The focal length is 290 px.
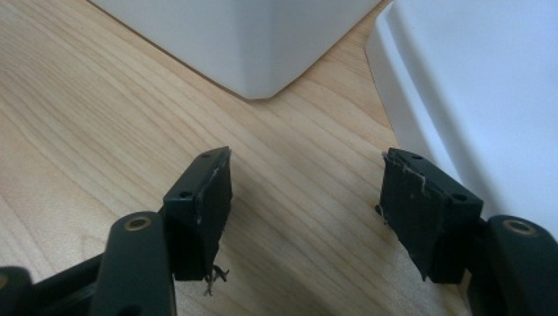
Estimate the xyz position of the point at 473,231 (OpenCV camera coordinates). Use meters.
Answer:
(0.044, 0.017, 0.064)

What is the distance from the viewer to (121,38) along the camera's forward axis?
0.506 feet

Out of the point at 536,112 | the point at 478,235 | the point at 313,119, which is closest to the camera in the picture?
the point at 478,235

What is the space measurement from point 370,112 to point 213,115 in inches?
2.79

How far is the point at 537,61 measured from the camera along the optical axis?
0.351 feet

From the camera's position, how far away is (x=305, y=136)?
0.12 metres

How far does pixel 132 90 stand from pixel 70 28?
0.07m

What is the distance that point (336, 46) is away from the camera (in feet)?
0.50

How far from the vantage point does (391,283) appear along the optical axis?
0.310 ft

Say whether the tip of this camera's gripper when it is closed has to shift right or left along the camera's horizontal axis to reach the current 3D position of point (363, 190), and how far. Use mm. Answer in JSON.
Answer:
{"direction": "right", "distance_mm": 24}

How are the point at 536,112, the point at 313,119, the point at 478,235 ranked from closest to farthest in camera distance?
the point at 478,235, the point at 536,112, the point at 313,119

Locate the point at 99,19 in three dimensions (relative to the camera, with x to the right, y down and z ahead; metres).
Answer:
(-0.103, -0.079, 0.163)

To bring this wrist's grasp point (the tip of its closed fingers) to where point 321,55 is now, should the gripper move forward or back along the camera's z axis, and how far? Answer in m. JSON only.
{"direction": "forward", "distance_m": 0.035}

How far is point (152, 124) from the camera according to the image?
4.94 inches

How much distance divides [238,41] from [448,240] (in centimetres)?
8.7

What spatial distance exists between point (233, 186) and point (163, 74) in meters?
0.07

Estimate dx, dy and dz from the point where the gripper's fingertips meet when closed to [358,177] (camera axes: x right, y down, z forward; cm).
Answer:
(2.3, 0.1, 0.2)

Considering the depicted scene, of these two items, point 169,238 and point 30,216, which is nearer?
point 169,238

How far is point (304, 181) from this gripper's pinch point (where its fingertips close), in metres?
0.003

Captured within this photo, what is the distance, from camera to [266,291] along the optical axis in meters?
0.09

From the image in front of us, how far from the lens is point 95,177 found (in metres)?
0.11

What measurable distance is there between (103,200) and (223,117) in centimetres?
5.8

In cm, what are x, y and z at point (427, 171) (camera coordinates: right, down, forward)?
(3.9, 0.4, 7.5)

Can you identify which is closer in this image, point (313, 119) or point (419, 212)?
point (419, 212)

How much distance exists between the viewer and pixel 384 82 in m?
0.13

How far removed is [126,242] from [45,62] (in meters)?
0.14
